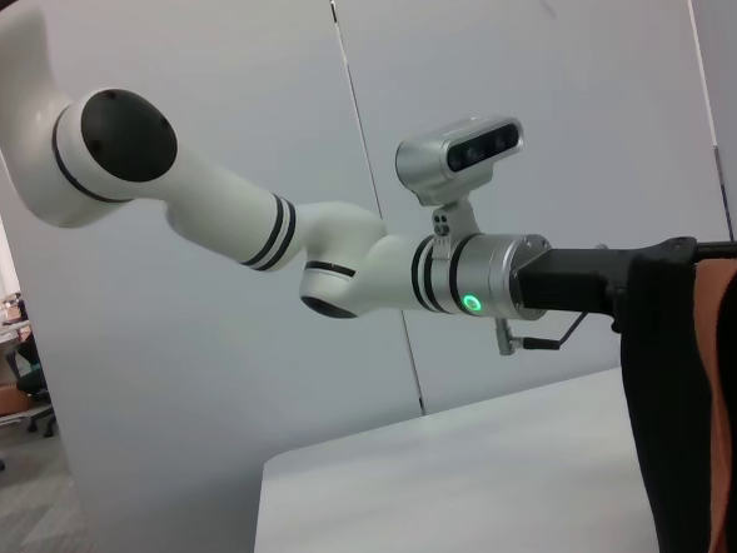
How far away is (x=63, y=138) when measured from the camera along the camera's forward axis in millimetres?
434

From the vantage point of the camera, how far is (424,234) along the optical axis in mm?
852

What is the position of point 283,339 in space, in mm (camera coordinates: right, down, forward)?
(-95, 71, 850)

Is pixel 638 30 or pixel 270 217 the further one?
pixel 638 30

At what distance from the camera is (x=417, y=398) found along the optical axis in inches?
34.31

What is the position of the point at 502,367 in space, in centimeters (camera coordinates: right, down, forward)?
(15.6, 10.6, 87.8)

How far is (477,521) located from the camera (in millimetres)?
567

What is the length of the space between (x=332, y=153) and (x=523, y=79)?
0.756 ft

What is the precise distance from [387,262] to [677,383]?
0.252 m

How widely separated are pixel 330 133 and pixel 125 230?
0.244m

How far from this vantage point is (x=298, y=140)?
2.717 feet

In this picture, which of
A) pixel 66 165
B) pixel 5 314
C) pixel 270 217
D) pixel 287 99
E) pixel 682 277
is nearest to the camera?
pixel 682 277

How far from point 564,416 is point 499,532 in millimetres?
238

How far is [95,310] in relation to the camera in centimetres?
82.7

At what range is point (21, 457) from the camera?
3.686 metres

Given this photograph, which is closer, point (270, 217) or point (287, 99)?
point (270, 217)

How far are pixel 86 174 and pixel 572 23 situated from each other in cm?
60.6

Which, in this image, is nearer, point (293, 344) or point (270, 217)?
point (270, 217)

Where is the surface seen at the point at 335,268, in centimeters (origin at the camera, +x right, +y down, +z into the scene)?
(-2.4, -0.6, 56.2)

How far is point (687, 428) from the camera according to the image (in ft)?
1.065

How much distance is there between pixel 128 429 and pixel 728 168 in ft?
2.415

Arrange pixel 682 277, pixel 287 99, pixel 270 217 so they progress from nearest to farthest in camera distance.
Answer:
pixel 682 277, pixel 270 217, pixel 287 99

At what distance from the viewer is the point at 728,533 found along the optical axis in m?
0.304
